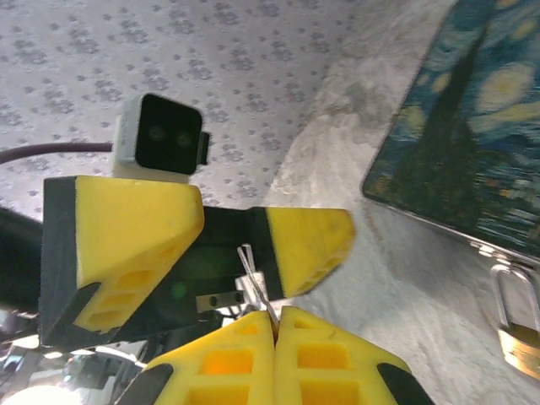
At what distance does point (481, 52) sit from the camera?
0.214 metres

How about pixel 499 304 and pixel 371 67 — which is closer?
pixel 499 304

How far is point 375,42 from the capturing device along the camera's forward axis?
1.721 feet

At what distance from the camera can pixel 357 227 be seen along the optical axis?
39.1 cm

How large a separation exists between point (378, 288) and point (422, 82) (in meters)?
0.193

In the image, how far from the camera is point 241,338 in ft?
0.245

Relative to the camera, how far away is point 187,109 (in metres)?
0.181

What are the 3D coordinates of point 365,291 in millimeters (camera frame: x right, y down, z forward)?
(97, 92, 339)

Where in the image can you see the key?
(256, 283)

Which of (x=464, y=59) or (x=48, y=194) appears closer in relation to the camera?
(x=48, y=194)

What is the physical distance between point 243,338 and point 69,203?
0.193 feet

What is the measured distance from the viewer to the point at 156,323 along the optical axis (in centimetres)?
15.8

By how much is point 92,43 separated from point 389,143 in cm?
55.1

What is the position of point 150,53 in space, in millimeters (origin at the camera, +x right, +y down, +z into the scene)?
(-219, -269, 593)

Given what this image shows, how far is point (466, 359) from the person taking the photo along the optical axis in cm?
23.1

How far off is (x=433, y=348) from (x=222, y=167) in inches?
20.39

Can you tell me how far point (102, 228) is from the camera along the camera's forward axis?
0.085 meters

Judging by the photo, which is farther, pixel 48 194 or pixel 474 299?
pixel 474 299
